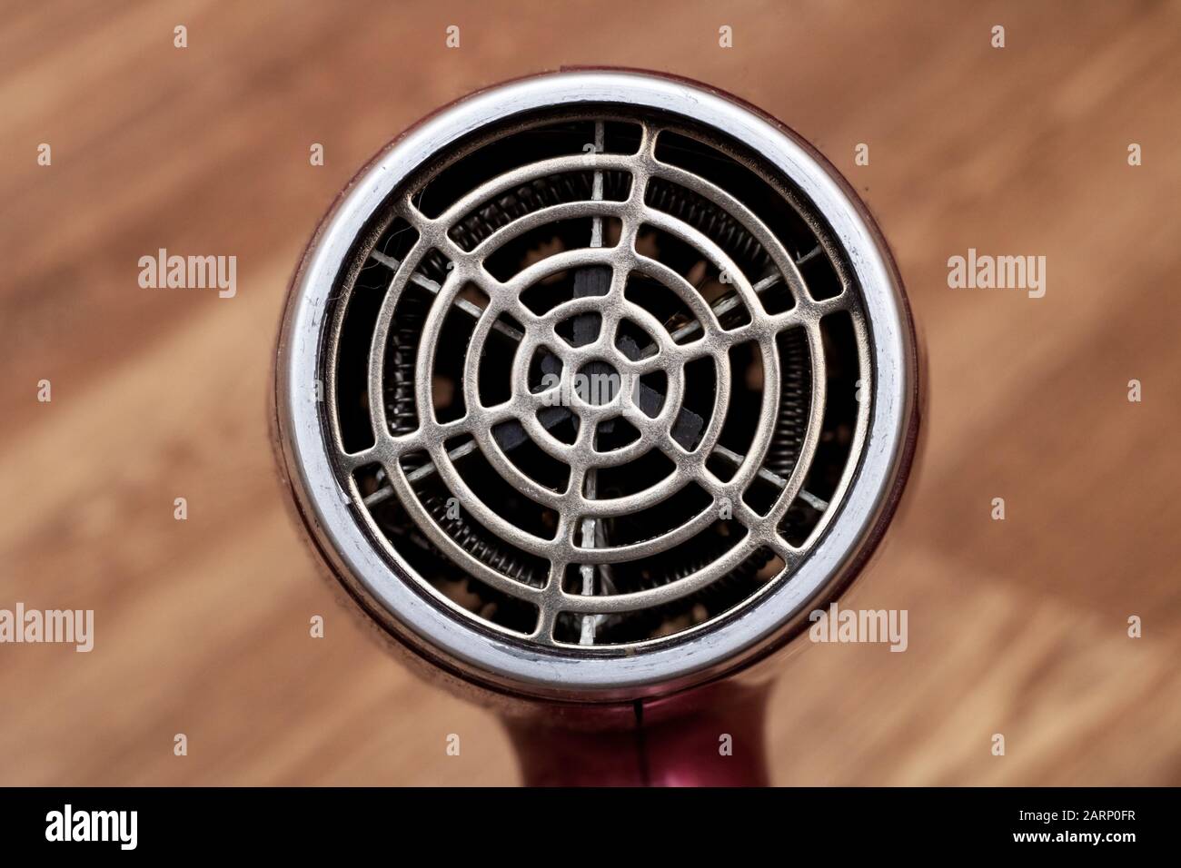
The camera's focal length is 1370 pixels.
What is the distance between the camera and the circular metal grille at (591,376)?
Answer: Close to 11.9 centimeters.
Camera-to-concentric metal ring at (583,463) range?
Answer: Estimated at 11.8 centimeters.
From this vantage point, how far off is the surface at (362,67)?
Answer: That's 12.2 centimeters.
Work out how far the surface at (936,16) is from the camera's viewpoint.
Answer: Estimated at 12.4 centimeters.
distance camera the surface at (630,719)
Answer: Estimated at 12.5 centimeters.
I need the actual distance from the surface at (936,16) to the concentric metal ring at (583,463), not the on-screen one.
Answer: My estimate is 5.2 centimeters.
